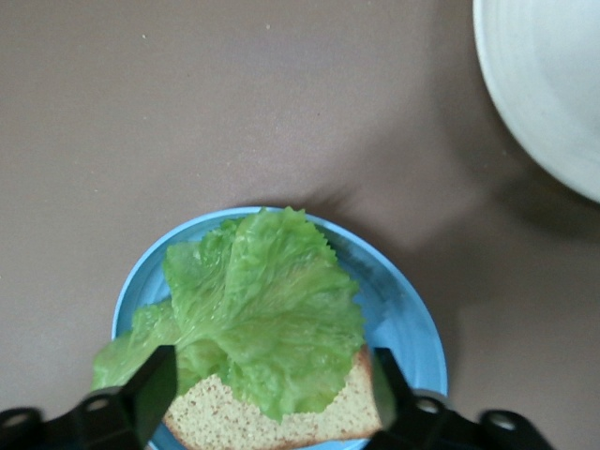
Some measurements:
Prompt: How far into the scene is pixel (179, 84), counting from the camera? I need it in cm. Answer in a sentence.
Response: From the look of it, pixel (179, 84) is 21.3 centimetres from the camera.

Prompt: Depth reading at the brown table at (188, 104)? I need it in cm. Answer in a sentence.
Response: From where the picture was taken, the brown table at (188, 104) is about 21.4 centimetres away.

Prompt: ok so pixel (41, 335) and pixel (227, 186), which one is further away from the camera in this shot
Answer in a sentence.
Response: Ranking pixel (41, 335) and pixel (227, 186) by depth, the farther comes out as pixel (41, 335).

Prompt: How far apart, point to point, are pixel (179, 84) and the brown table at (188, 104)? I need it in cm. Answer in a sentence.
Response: As the crow flies, pixel (179, 84) to the brown table at (188, 104) is 1.3 centimetres.

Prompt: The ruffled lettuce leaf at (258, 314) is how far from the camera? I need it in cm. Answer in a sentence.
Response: The ruffled lettuce leaf at (258, 314) appears at a camera distance of 18.4 centimetres.

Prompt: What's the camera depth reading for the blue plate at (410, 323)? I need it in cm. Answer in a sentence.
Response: The range from the camera to the blue plate at (410, 323) is 19.6 centimetres.

